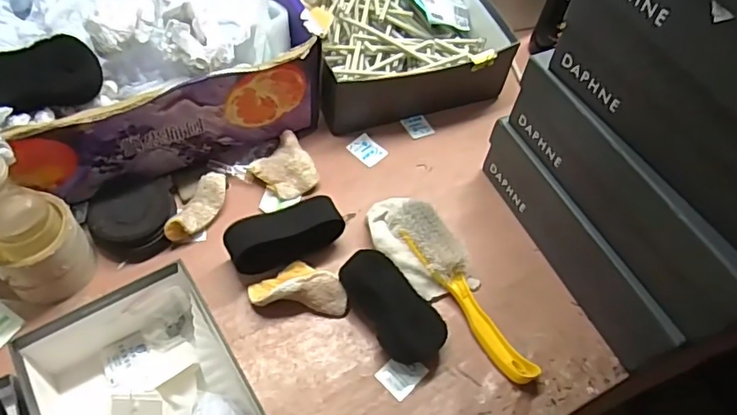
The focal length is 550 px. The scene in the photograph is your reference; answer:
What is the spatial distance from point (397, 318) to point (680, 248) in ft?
0.840

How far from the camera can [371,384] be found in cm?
54.8

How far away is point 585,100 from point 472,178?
199mm

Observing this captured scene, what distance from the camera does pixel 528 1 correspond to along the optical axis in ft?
2.691

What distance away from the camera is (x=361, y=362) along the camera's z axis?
22.03 inches

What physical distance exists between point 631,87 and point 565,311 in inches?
10.25

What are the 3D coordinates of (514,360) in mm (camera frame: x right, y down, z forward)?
(148, 156, 562)

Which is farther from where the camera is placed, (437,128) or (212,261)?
(437,128)

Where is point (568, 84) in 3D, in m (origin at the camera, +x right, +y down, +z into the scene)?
(0.190, -0.118, 0.529)

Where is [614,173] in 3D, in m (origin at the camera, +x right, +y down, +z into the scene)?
(0.226, -0.031, 0.510)

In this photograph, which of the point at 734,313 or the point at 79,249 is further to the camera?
the point at 79,249

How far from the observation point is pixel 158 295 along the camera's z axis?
0.522 m

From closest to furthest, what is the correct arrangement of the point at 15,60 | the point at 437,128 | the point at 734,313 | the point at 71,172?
the point at 734,313, the point at 15,60, the point at 71,172, the point at 437,128

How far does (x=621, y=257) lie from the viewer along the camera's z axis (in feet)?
1.748

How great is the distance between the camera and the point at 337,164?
0.707 meters

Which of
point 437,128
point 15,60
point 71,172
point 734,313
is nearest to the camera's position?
point 734,313

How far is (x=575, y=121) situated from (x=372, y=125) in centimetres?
27.8

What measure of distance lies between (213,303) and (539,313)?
35.7 cm

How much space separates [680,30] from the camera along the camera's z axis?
405 mm

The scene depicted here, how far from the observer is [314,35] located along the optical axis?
23.93 inches

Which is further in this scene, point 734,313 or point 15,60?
point 15,60

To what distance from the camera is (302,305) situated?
585 mm

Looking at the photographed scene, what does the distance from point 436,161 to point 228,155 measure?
0.871ft
